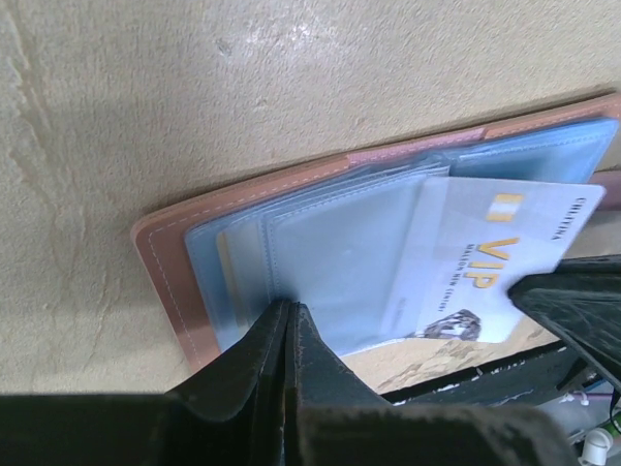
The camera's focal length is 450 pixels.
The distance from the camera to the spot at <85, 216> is 4.1 in.
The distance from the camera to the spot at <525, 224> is 5.5 in.
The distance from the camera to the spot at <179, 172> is 4.1 in.
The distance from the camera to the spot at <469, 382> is 12.4 in.
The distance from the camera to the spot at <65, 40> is 3.1 in.
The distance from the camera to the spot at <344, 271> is 5.7 in.
